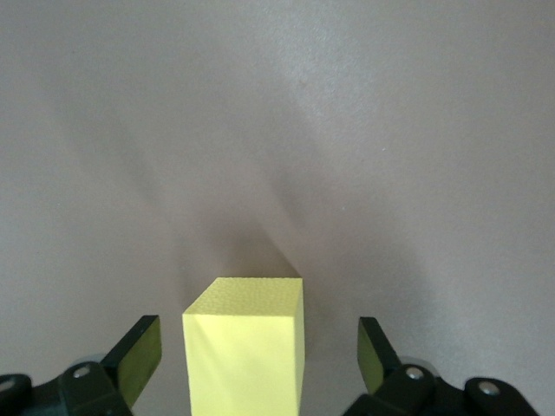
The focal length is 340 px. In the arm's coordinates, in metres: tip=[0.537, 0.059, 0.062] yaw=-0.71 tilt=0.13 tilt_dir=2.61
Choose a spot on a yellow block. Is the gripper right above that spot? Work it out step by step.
Yellow block: pixel (244, 327)
Going straight down, the gripper lands at: (262, 330)
Offset right in the image ≈ -0.010 m
Offset up in the image ≈ 0.002 m
Image right, in the arm's axes = (cos(yaw), sin(yaw)) = (cos(-0.71), sin(-0.71)) = (0.758, -0.652)
Image up, in the arm's axes = (-sin(yaw), cos(yaw)) = (0.652, 0.758)
Move = offset right × image right + offset up × image up = -0.010 × (0.758, -0.652) + 0.002 × (0.652, 0.758) = (-0.006, 0.008) m
Goal = tip + move = (0.537, 0.059) + (-0.006, 0.008) = (0.531, 0.067) m
Distance to move = √((-0.006)² + 0.008²) = 0.010 m
Lined up (within 0.02 m)? 0.010 < 0.02, so yes
